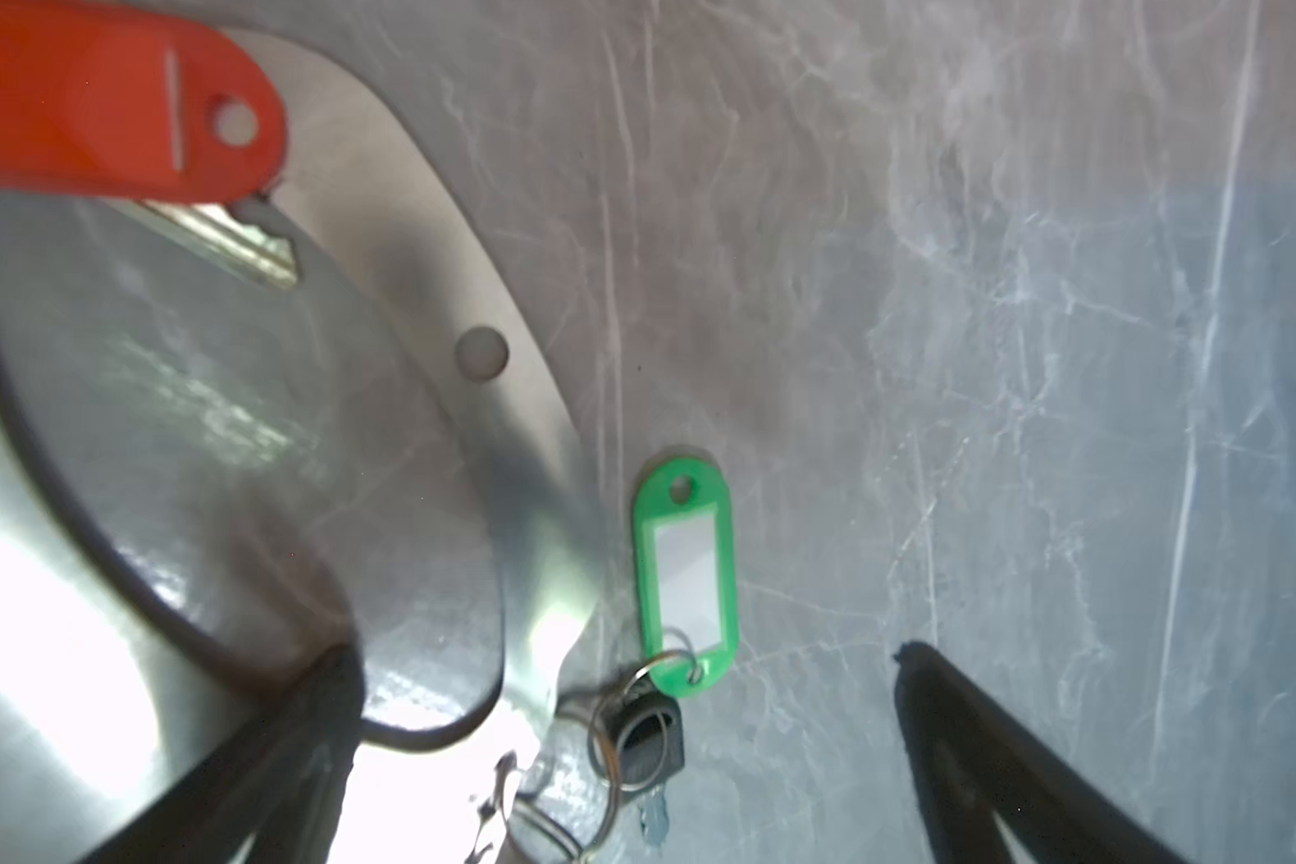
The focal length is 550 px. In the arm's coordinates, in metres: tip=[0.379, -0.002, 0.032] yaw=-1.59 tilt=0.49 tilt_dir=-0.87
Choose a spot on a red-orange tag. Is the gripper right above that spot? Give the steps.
Red-orange tag: pixel (58, 84)
Where the gripper would land: (589, 615)
Offset right in the image ≈ -0.070 m
Offset up in the image ≈ 0.086 m
Image right, in the arm's axes = (cos(yaw), sin(yaw)) = (cos(-1.59), sin(-1.59)) = (-0.019, -1.000)
Image up, in the arm's axes = (-sin(yaw), cos(yaw)) = (1.000, -0.019)
Move = offset right × image right + offset up × image up = -0.070 × (-0.019, -1.000) + 0.086 × (1.000, -0.019) = (0.087, 0.068) m
Target = tip + move = (0.379, -0.002) + (0.087, 0.068) = (0.466, 0.066) m
Length of the move = √(0.087² + 0.068²) = 0.110 m
Lined up (within 0.02 m)? 0.110 ≥ 0.02, so no
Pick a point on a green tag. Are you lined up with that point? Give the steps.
Green tag: pixel (686, 569)
Where the gripper would land: (589, 615)
Offset right in the image ≈ 0.021 m
Offset up in the image ≈ 0.006 m
Image right, in the arm's axes = (cos(yaw), sin(yaw)) = (cos(-1.59), sin(-1.59)) = (-0.019, -1.000)
Image up, in the arm's axes = (-sin(yaw), cos(yaw)) = (1.000, -0.019)
Move = offset right × image right + offset up × image up = 0.021 × (-0.019, -1.000) + 0.006 × (1.000, -0.019) = (0.006, -0.021) m
Target = tip + move = (0.379, -0.002) + (0.006, -0.021) = (0.385, -0.023) m
Length of the move = √(0.006² + (-0.021)²) = 0.022 m
Lined up (within 0.02 m)? 0.022 ≥ 0.02, so no
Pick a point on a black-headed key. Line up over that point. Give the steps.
Black-headed key: pixel (644, 737)
Where the gripper would land: (589, 615)
Offset right in the image ≈ 0.013 m
Offset up in the image ≈ -0.029 m
Image right, in the arm's axes = (cos(yaw), sin(yaw)) = (cos(-1.59), sin(-1.59)) = (-0.019, -1.000)
Image up, in the arm's axes = (-sin(yaw), cos(yaw)) = (1.000, -0.019)
Move = offset right × image right + offset up × image up = 0.013 × (-0.019, -1.000) + (-0.029) × (1.000, -0.019) = (-0.029, -0.012) m
Target = tip + move = (0.379, -0.002) + (-0.029, -0.012) = (0.350, -0.014) m
Length of the move = √((-0.029)² + (-0.012)²) = 0.031 m
Already lined up (within 0.02 m)? 0.031 ≥ 0.02, so no
